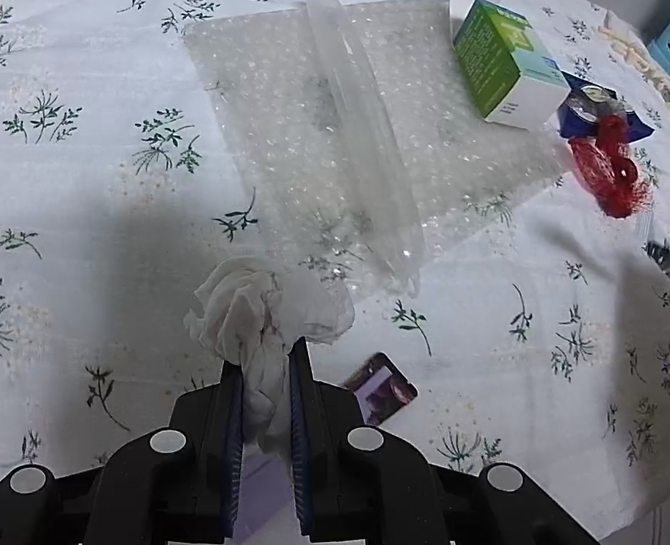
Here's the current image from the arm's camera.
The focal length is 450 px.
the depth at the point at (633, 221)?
Roughly 30.4cm from the viewpoint.
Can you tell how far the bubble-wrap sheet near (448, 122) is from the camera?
Maybe 26.9cm.
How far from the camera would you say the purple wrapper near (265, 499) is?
It's 17.0cm away.
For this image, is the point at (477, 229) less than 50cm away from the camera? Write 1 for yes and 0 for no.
1
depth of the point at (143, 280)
Its depth is about 18.7cm.
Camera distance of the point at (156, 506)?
Depth: 5.9cm.
